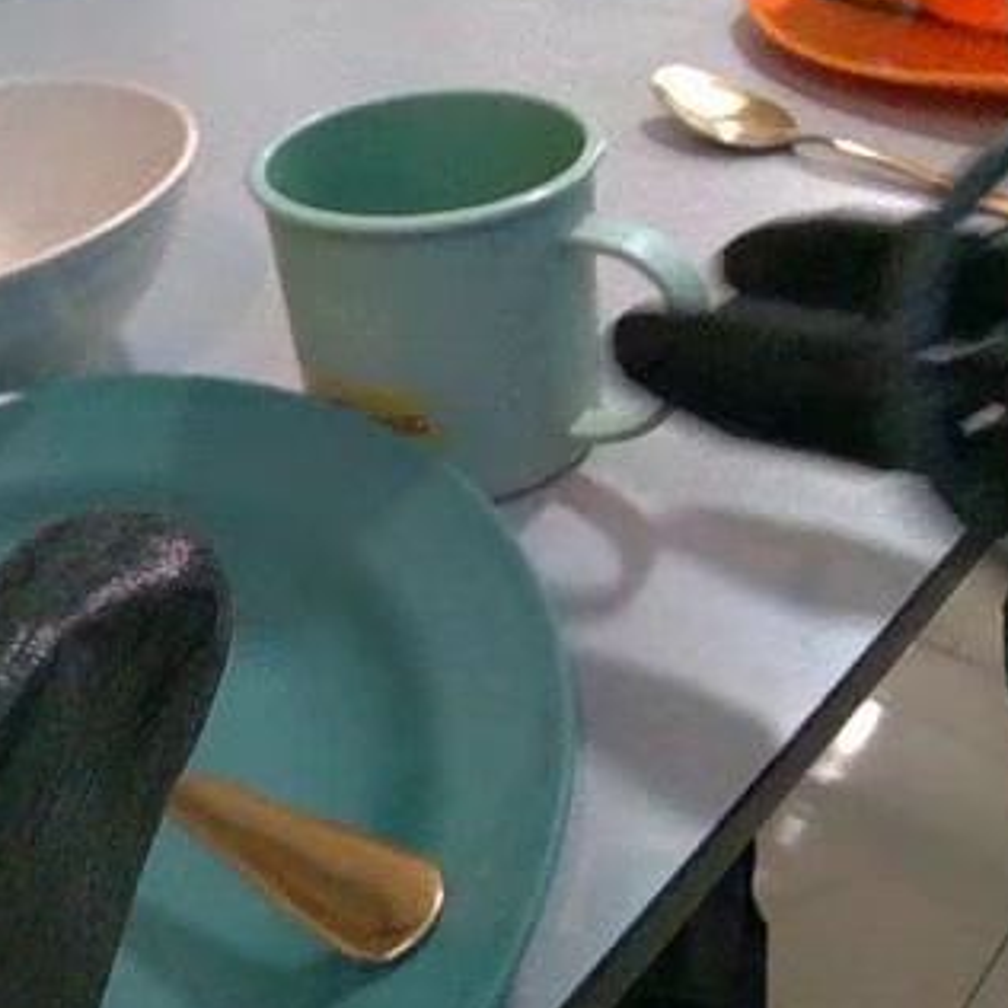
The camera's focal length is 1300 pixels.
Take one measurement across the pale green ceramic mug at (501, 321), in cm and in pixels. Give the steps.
Physical span ≈ 10.1 cm
Endpoints: (441, 92), (544, 481)
Apparent span = √((544 − 441)² + (481 − 92)²) = 402 px
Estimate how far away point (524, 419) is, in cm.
29.5
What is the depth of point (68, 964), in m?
0.08
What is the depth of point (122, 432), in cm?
29.6
